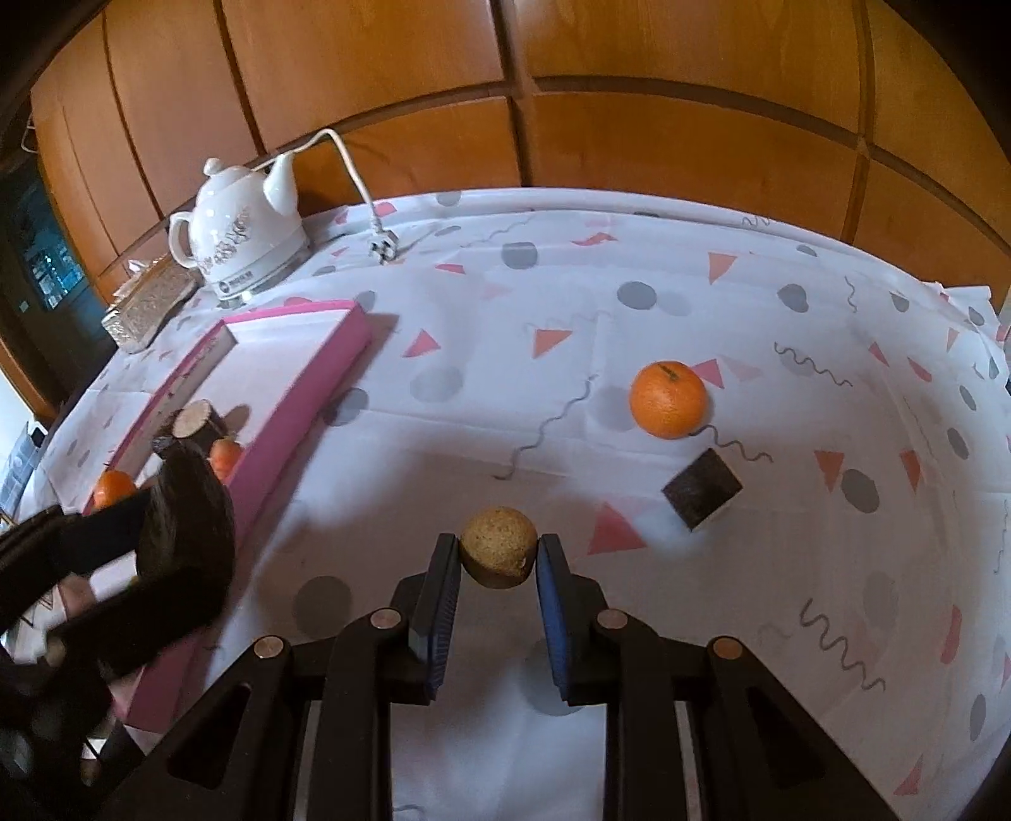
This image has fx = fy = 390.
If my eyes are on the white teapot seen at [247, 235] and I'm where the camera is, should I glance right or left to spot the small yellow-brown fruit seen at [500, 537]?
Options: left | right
right
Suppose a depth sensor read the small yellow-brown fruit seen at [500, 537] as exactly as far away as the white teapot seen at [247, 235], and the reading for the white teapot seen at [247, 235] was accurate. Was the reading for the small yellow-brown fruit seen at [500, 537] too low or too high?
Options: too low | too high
too high
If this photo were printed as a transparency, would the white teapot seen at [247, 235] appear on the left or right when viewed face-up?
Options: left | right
left
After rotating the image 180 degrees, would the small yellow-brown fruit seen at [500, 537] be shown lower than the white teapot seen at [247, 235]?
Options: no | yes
no
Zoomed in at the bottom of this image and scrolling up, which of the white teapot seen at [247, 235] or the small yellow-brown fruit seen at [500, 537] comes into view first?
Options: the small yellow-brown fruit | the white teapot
the small yellow-brown fruit
